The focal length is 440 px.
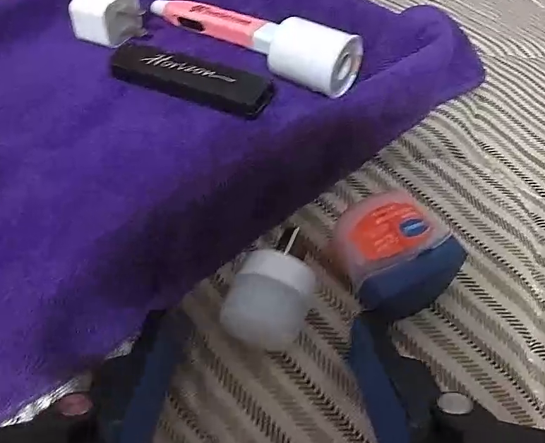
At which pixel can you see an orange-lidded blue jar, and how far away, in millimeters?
(397, 250), 122 millimeters

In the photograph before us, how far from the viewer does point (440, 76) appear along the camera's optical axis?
6.40 inches

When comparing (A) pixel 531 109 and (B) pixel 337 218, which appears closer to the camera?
(B) pixel 337 218

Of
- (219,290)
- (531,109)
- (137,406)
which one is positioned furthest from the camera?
(531,109)

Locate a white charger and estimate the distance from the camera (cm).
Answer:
(102, 17), 19.1 cm

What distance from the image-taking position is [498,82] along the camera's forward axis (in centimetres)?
20.4

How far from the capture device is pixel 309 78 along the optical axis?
0.17 meters

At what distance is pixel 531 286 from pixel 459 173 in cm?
5.5

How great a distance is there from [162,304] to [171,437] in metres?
0.04

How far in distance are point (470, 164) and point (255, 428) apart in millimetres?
132

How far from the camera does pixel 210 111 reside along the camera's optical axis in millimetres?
176

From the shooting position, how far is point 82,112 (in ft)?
0.58

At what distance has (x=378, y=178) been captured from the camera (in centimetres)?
16.2

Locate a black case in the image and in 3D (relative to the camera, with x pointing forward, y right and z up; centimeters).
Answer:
[191,81], at (17.5, -3.4, 5.9)

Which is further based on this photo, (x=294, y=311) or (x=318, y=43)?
(x=318, y=43)

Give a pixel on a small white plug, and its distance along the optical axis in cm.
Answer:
(266,310), 11.2 cm

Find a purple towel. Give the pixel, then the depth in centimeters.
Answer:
(102,216), 14.4 centimeters

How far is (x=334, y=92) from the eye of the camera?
17.3cm

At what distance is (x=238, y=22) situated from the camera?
0.660ft

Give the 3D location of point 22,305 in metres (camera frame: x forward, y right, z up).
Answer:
(0.089, -0.059, -0.020)

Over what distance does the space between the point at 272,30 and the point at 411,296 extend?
0.14 m

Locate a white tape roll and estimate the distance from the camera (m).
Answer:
[315, 55], 0.163 m

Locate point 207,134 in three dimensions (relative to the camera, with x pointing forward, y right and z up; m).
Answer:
(0.168, -0.026, 0.034)
